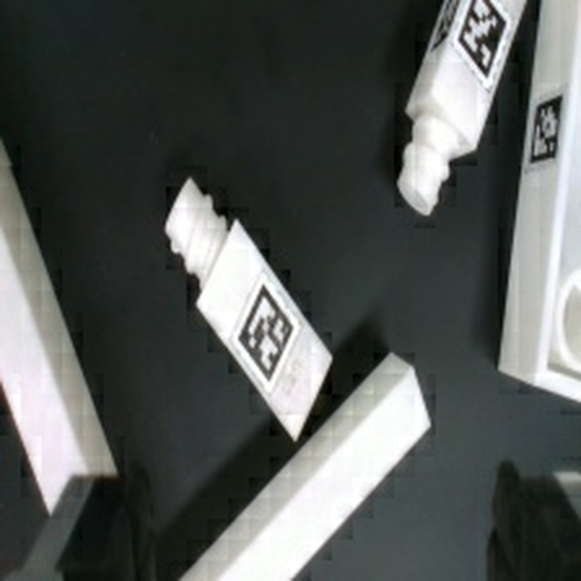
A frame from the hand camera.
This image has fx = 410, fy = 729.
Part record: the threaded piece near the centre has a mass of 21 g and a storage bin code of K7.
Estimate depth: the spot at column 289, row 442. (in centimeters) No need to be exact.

23

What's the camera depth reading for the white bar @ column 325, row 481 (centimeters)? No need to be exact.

21

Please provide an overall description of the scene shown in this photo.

Several white parts lie spread out on a dark surface. Two of them have blocky bodies with threaded-looking ends and carry printed square markers, while others are plain long pieces. Dark, blurred gripper fingers are visible at the lower corners.

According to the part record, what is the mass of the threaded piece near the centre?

21 g.

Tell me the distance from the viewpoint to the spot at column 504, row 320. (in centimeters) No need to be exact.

25

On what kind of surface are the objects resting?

A plain, dark surface.

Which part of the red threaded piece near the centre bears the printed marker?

The piece is white, not red; its flat, angled body bears the marker.

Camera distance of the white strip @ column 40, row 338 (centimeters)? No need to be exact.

18

